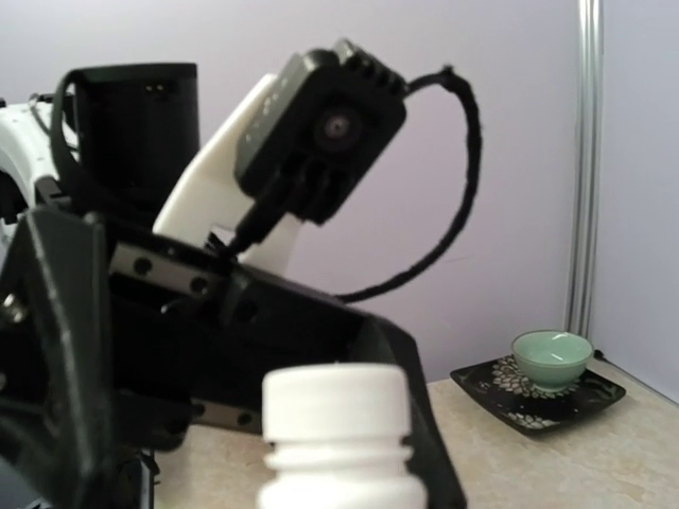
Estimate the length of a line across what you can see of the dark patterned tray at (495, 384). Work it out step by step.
Actual size ≈ 20.0 cm
Opposite edges: (459, 385), (599, 410)
Apparent size = √((599 − 459)² + (410 − 385)²) = 142 px
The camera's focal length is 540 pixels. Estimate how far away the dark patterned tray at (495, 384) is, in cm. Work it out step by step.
Depth = focal length × actual size ÷ apparent size = 540 × 20.0 ÷ 142 = 76.1 cm
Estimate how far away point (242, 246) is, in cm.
18.3
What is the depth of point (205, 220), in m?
0.180
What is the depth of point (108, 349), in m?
0.108
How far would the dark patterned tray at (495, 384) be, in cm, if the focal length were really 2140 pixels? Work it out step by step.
Depth = focal length × actual size ÷ apparent size = 2140 × 20.0 ÷ 142 = 301.4 cm
